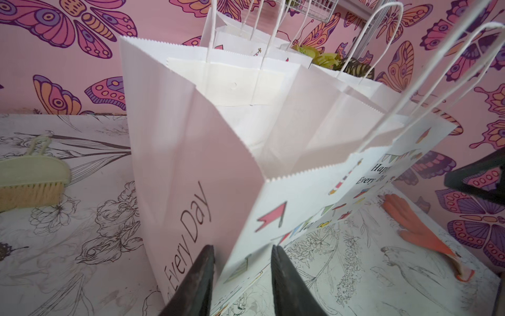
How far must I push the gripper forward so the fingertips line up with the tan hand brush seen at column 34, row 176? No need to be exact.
Roughly 18 cm.
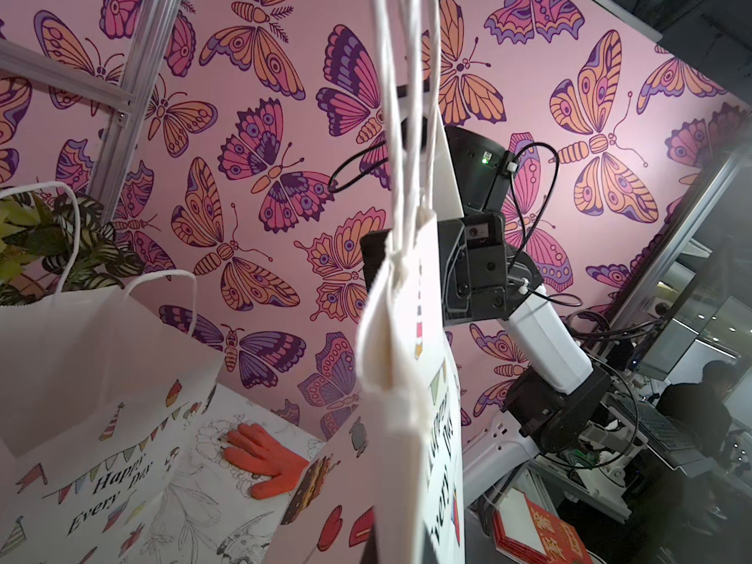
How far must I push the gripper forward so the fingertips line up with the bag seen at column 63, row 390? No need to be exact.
Roughly 25 cm.
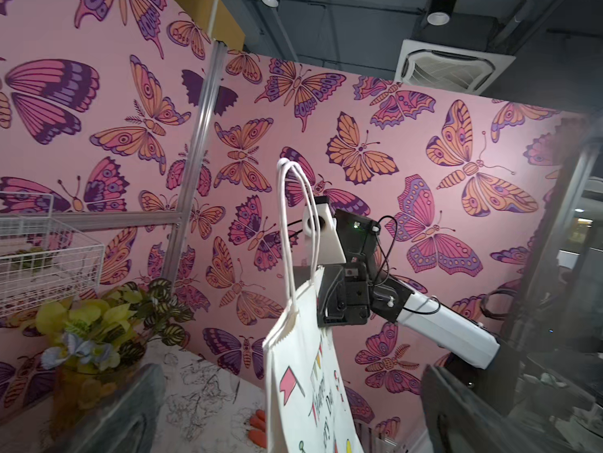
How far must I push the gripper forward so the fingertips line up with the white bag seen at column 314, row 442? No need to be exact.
Roughly 3 cm.
